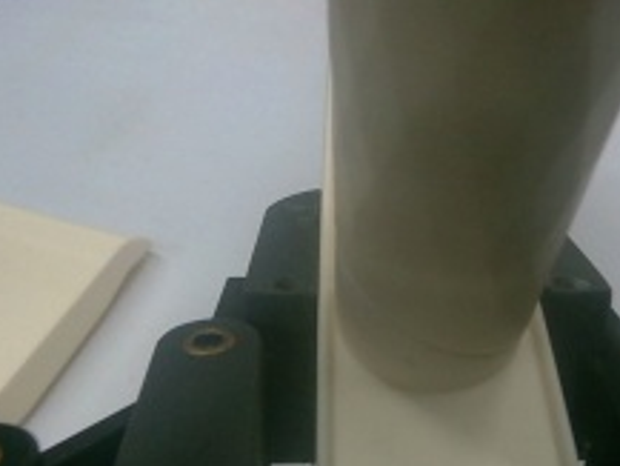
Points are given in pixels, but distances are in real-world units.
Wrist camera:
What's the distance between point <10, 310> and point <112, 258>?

About 50 millimetres, straight-line.

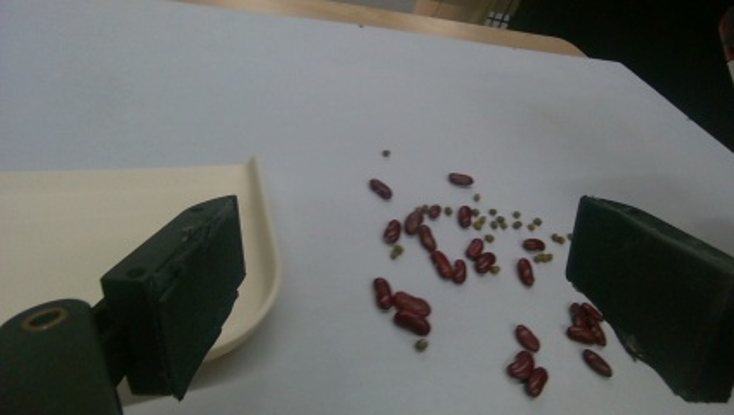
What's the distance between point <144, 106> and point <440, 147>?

About 192 millimetres, straight-line.

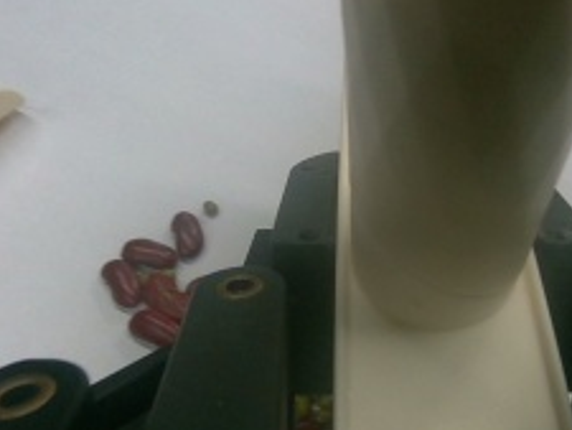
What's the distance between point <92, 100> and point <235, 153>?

About 55 millimetres, straight-line.

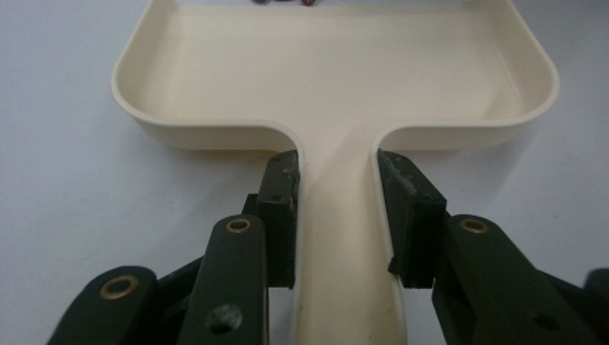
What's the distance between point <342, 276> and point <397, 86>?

About 87 millimetres, straight-line.

